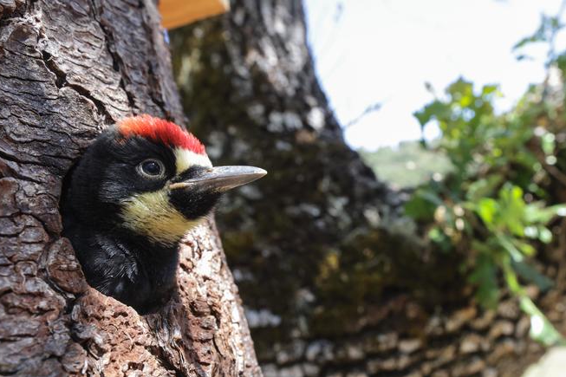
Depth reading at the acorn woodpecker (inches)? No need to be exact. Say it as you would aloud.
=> Eight inches
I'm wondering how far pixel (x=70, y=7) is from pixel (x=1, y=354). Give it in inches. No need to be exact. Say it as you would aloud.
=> Four inches
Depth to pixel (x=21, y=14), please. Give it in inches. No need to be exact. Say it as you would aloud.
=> Eight inches
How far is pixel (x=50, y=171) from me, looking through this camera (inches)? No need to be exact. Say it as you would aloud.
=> Seven inches
